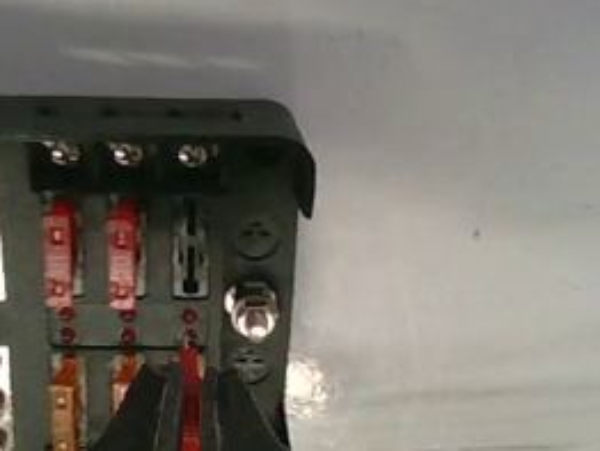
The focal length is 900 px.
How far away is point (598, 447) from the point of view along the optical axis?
233 mm

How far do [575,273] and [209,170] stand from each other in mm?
92

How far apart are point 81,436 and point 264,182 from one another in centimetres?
6.7

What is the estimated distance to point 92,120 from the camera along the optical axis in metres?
0.169

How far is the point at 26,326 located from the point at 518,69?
115 millimetres

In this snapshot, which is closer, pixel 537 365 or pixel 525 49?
pixel 525 49

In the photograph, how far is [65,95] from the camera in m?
0.187

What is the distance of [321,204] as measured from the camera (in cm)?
20.2

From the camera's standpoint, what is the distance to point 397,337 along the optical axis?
0.708 ft

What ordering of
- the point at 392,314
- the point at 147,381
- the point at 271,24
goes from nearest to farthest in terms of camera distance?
the point at 147,381, the point at 271,24, the point at 392,314

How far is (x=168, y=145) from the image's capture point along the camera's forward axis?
0.177 meters

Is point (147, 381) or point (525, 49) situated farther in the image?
point (525, 49)

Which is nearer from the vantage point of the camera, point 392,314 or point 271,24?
point 271,24

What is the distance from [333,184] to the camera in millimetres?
200

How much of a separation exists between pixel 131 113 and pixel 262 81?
31 mm

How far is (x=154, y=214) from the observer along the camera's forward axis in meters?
0.175

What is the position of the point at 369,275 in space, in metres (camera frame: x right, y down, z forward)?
(0.016, 0.012, 0.209)

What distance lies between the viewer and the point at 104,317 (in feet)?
0.589

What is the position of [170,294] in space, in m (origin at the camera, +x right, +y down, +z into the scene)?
(-0.026, 0.014, 0.180)

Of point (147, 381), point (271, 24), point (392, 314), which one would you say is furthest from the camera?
point (392, 314)

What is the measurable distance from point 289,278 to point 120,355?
3.9cm

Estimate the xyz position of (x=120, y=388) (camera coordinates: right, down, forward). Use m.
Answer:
(-0.037, 0.033, 0.181)

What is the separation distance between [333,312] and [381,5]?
70mm
